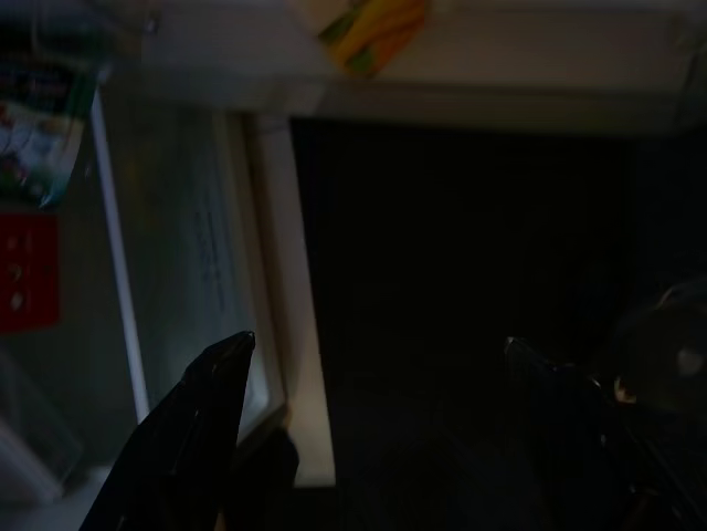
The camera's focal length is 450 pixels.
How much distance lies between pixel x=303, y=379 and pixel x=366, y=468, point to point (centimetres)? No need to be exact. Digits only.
18
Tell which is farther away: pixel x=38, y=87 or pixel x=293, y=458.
pixel x=293, y=458
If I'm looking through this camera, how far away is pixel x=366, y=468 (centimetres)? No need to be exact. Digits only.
74
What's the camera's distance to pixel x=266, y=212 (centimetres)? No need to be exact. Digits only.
76
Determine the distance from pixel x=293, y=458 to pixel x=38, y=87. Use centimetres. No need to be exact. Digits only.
63
